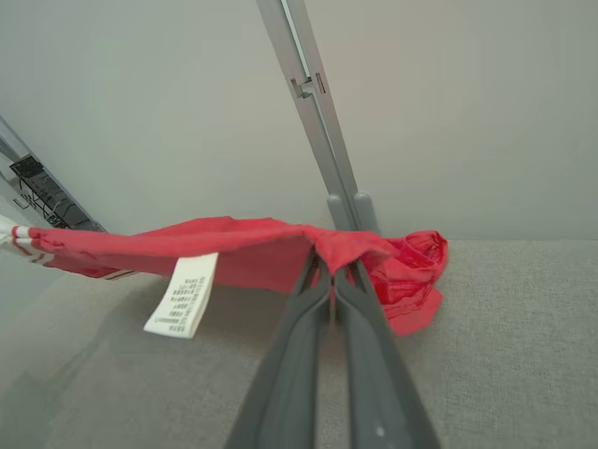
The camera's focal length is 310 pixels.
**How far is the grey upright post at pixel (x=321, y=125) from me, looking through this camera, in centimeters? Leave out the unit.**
61.8

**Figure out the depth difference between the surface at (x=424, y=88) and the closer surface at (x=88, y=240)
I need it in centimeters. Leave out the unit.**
27.4

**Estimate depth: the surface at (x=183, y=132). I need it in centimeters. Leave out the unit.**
76.5

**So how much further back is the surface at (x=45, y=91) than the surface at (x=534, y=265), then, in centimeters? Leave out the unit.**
57.2

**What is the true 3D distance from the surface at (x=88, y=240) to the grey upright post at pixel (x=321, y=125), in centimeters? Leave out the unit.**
49.0

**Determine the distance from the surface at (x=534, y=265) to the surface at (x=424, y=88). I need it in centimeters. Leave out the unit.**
34.4

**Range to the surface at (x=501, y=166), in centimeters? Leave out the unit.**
52.6

